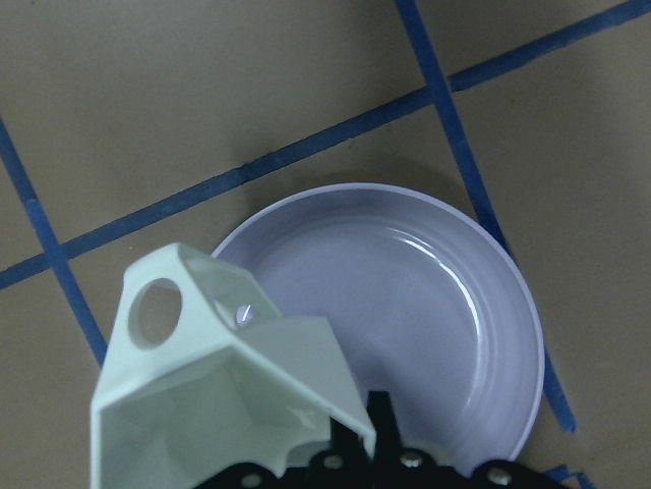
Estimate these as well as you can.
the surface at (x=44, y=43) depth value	259 millimeters
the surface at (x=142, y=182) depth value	267 millimeters
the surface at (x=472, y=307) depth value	265 millimeters
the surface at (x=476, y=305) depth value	264 millimeters
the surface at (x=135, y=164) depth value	266 millimeters
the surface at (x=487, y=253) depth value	250 millimeters
